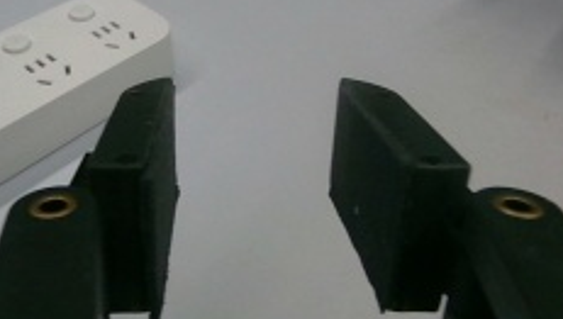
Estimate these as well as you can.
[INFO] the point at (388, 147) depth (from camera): 8.6 centimetres
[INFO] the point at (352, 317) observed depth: 21.8 centimetres
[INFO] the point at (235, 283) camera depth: 22.2 centimetres
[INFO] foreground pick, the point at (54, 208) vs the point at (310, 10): The point at (54, 208)
